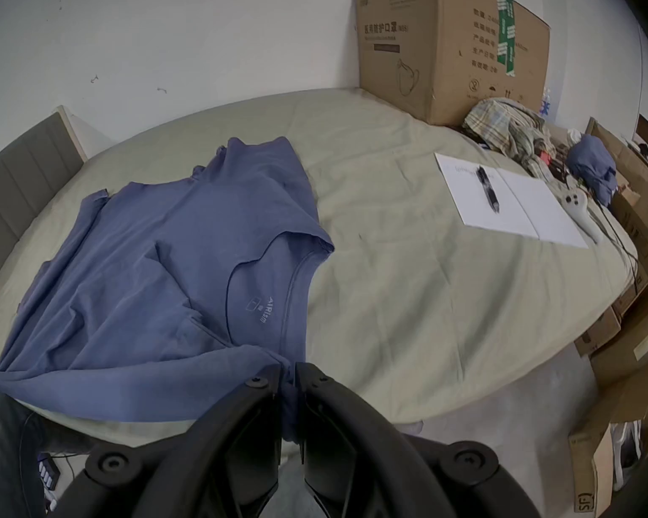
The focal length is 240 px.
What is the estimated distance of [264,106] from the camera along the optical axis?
29.07 inches

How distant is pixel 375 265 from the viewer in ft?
0.816

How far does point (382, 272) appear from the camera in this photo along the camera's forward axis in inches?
9.56

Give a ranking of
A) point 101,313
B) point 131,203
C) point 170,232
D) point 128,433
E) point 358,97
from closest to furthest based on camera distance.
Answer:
point 128,433 < point 101,313 < point 170,232 < point 131,203 < point 358,97

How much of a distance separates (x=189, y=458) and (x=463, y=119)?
2.769 ft

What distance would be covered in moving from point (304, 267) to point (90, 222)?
17.30 inches

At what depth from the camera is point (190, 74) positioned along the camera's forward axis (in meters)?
0.741

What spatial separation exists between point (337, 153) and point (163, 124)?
3.174 feet

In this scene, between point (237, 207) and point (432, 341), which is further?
point (237, 207)

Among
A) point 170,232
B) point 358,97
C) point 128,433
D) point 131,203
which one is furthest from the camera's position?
point 358,97

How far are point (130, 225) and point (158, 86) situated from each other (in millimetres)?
954

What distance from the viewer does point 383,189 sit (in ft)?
1.119

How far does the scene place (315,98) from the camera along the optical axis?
77.2cm

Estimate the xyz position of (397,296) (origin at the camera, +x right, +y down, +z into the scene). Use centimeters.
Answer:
(7.1, 3.6, 22.3)

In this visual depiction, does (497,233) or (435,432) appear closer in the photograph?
(435,432)

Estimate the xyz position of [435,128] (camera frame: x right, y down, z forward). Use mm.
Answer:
(308, -346, 545)

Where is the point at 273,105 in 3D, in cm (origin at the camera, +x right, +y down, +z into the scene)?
(-16.7, -55.6, 73.7)

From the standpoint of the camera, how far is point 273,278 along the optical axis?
221 mm

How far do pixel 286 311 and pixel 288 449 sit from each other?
0.374 ft

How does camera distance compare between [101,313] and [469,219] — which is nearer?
[101,313]

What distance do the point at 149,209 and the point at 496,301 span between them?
19.93 inches

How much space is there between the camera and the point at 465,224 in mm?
293

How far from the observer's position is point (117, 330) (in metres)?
0.172
